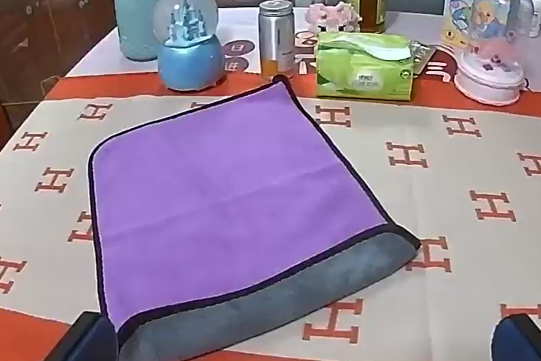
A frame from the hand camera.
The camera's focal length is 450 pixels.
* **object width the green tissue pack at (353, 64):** 13.2 centimeters
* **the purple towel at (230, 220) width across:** 29.3 centimeters
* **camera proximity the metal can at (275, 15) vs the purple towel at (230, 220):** The purple towel
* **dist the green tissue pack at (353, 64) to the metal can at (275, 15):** 13.2 centimeters
